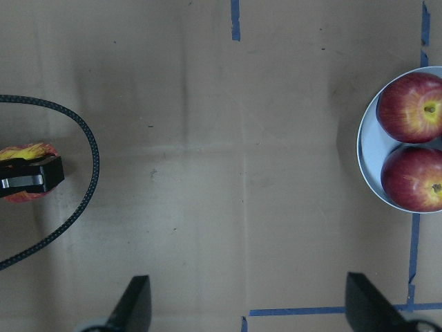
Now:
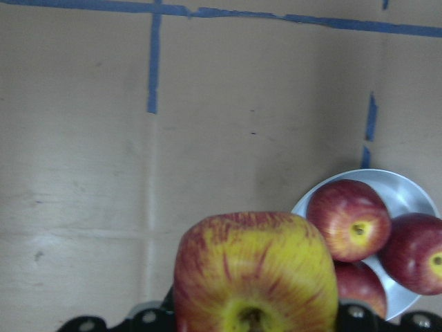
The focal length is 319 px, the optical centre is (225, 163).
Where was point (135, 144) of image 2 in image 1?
[225, 69]
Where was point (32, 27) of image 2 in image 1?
out of view
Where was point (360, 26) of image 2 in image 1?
out of view
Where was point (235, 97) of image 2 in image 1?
[306, 19]
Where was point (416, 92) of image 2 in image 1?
out of view
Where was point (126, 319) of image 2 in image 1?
on the gripper
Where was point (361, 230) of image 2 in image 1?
[433, 108]
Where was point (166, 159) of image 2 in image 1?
[252, 79]
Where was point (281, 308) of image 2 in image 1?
moved
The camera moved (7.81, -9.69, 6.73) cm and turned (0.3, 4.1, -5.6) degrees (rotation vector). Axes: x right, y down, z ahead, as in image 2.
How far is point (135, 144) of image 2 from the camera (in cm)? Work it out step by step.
Same point in image 1: (225, 69)
Lens distortion: small
With the camera's turn undone = (225, 69) rotated by (-0.3, -4.1, 5.6) degrees = (211, 70)
Shift in x = 211 − 135 = 76 px
Pixels from centre = 211 − 225 = -14 px
Depth = (focal length × move right − pixels from centre × move ahead) / shift = (319 × 7.81 − (-14) × 6.73) / 76 = (2491.39 − (-94.22)) / 76 = 2585.61 / 76 = 34.0 cm
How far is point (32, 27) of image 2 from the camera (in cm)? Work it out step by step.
Same point in image 1: out of view, so can't triangulate
Depth ≈ 31.4 cm
